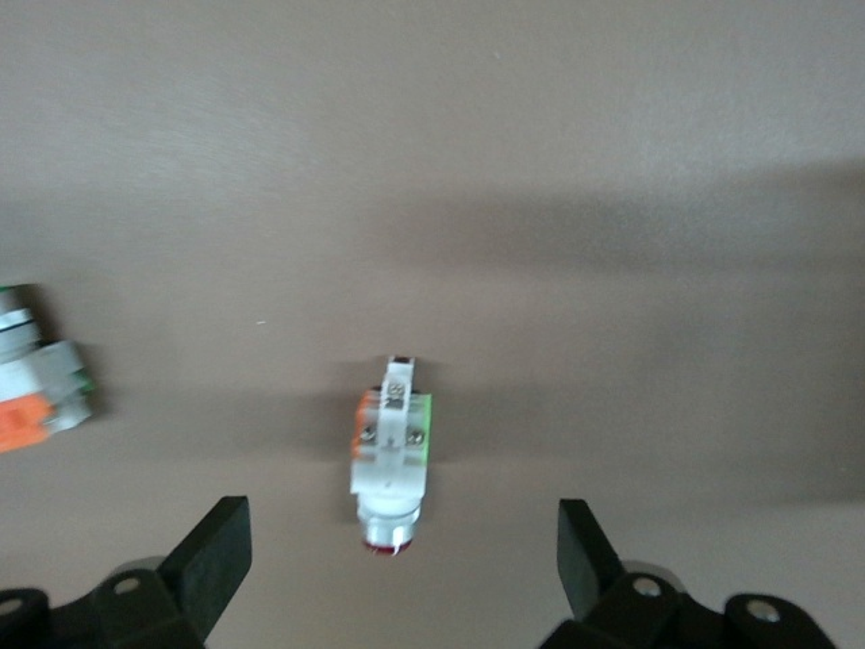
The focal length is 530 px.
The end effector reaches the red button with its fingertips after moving 0.8 cm to the left, 0.9 cm up and 4.7 cm forward.
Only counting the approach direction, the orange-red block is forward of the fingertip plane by 4.2 cm.
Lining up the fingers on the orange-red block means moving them 14.7 cm to the left and 3.4 cm up.
